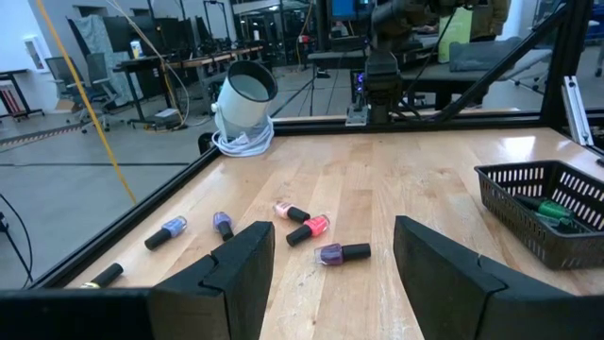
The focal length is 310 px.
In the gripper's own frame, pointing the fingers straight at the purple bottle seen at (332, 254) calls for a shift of 2.1 cm to the right and 14.7 cm down.
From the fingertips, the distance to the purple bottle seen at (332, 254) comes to 24.5 cm.
